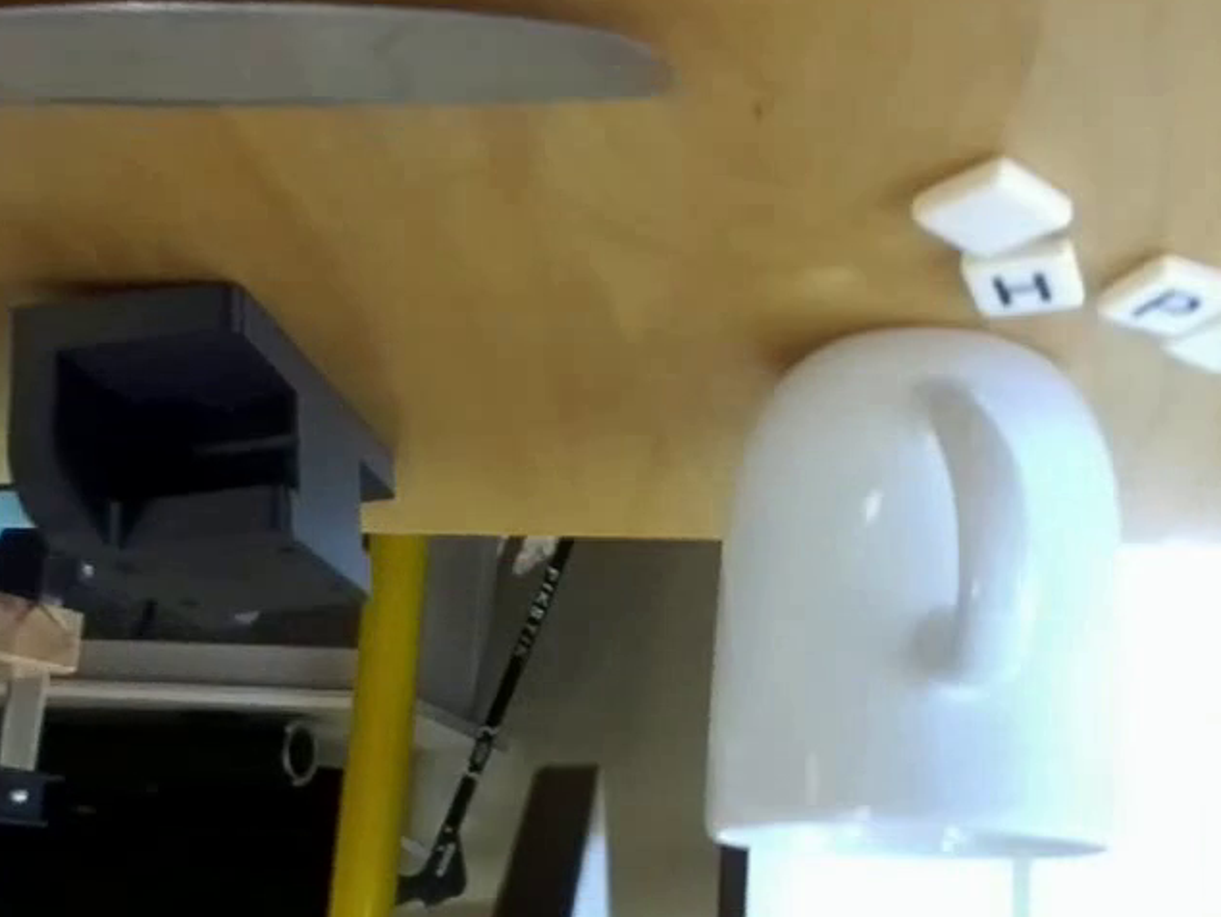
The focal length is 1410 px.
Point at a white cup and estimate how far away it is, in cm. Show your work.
Location: (913, 648)
Edges: (908, 854), (923, 331)
Span in the image = sqrt((923 - 908)**2 + (854 - 331)**2) = 523 px
Physical span ~ 9.9 cm
Distance = focal length * physical span / span in the image = 1410 * 9.9 / 523 = 26.7 cm
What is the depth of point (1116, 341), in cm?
27.1
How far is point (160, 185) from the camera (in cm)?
23.7
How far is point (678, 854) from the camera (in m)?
1.640
